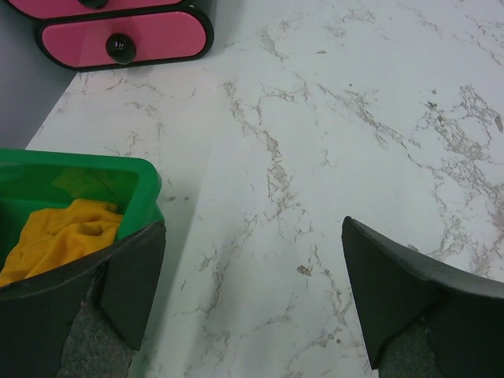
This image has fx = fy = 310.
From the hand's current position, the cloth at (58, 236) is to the left.
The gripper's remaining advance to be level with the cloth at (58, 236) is 10 millimeters.
